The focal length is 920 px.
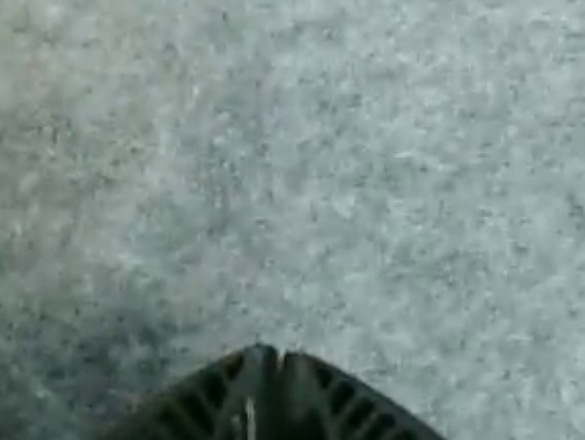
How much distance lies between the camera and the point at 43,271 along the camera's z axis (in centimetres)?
17.6

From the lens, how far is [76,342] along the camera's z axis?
0.170 m

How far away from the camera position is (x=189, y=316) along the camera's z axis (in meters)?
0.171

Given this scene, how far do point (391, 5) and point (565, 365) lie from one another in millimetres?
84

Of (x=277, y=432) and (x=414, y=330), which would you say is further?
(x=414, y=330)

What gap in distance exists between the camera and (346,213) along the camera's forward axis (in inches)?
6.97

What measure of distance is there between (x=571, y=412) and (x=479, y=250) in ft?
0.110

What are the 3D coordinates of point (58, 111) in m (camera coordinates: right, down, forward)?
(-0.047, -0.022, 0.190)

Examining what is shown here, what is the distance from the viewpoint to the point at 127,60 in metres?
0.194

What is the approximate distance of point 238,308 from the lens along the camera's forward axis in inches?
6.72

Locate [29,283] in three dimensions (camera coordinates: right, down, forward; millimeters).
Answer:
(-49, 12, 175)

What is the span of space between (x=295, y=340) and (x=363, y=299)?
0.048 feet

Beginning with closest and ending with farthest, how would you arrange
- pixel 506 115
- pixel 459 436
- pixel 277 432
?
pixel 277 432
pixel 459 436
pixel 506 115

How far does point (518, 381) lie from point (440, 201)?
0.037m

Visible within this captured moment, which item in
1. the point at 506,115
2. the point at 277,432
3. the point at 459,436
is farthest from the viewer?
the point at 506,115

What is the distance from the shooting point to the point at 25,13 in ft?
0.659

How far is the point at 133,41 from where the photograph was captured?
19.6cm

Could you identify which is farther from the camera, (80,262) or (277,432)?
(80,262)

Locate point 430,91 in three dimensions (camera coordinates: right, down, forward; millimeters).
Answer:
(28, -27, 187)

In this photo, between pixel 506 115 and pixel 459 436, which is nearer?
pixel 459 436

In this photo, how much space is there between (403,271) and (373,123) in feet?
0.105

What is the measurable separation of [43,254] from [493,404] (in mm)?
88

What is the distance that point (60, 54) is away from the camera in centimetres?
19.6
